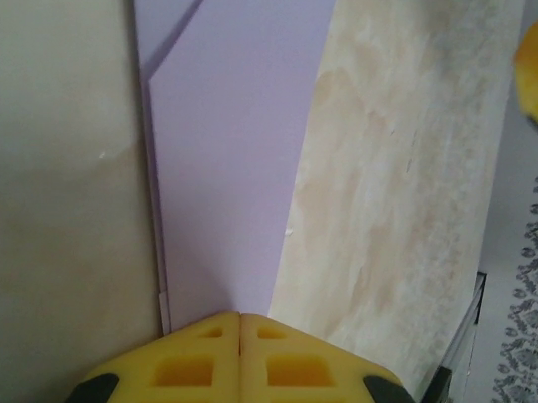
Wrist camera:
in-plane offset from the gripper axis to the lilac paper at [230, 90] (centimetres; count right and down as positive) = (-0.2, -5.4)
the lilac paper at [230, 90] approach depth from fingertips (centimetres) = 1.3
